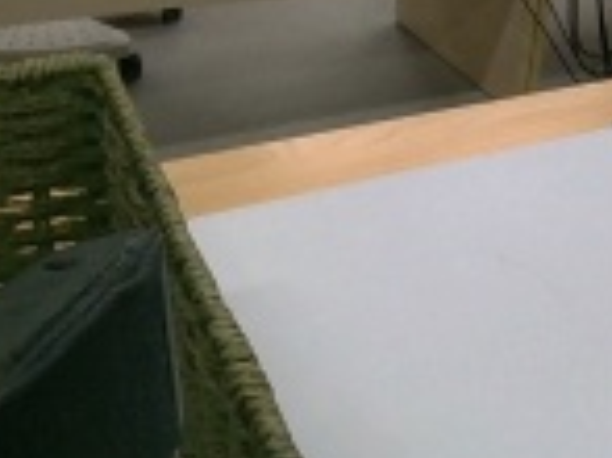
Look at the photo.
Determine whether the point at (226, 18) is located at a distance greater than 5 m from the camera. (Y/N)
N
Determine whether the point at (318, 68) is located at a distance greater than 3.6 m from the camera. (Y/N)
N
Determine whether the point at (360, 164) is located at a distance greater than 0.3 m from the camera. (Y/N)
Y
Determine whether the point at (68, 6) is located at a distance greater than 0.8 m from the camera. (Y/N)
Y
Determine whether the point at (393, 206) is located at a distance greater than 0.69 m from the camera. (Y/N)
N
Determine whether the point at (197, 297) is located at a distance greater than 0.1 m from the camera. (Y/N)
Y
